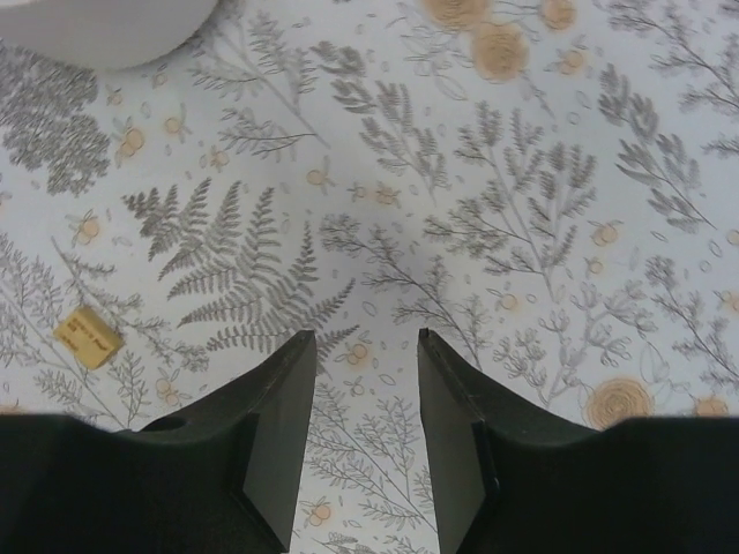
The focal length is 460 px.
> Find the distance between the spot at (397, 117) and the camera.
25.7 cm
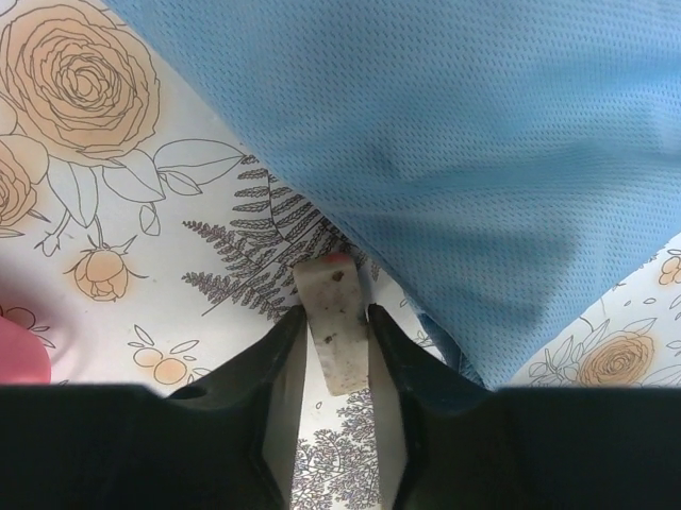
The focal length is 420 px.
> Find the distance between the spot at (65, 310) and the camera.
13.7 cm
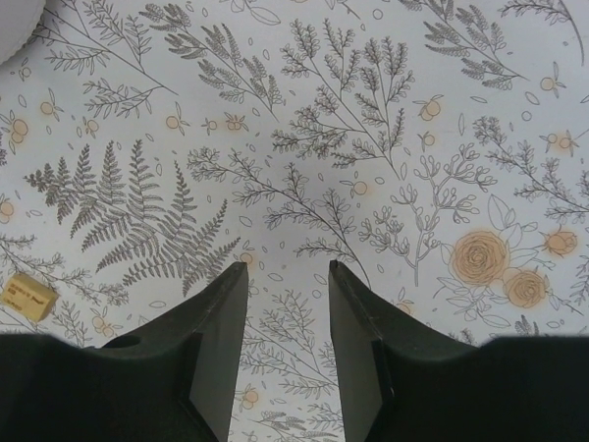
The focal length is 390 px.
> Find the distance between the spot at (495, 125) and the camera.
25.2 cm
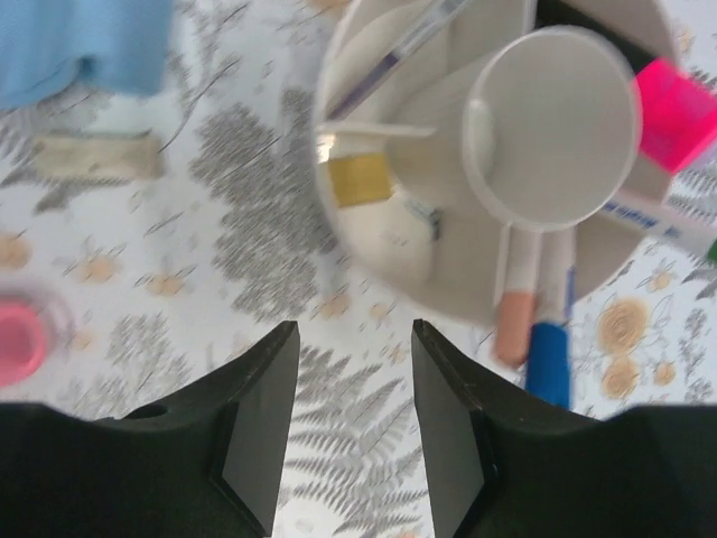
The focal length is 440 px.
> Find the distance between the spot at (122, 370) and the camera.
24.9 cm
